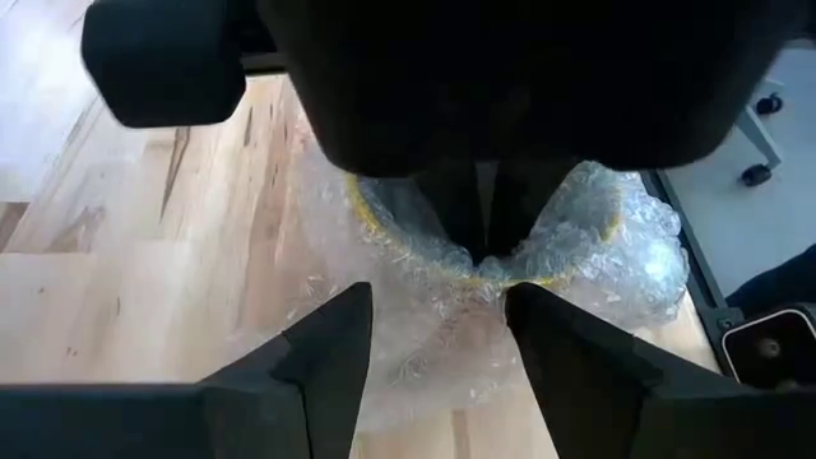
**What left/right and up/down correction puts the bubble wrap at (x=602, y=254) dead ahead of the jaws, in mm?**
right 42 mm, then up 12 mm

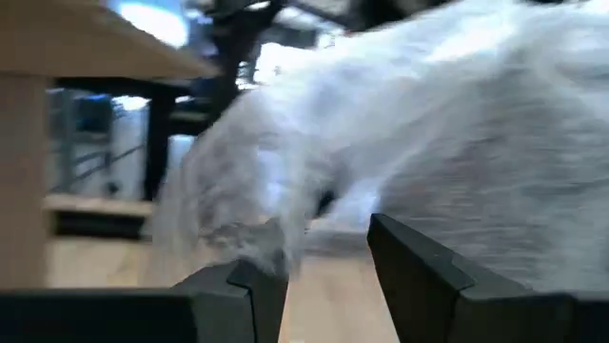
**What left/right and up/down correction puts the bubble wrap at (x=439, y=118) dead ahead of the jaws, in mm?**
right 42 mm, then up 35 mm

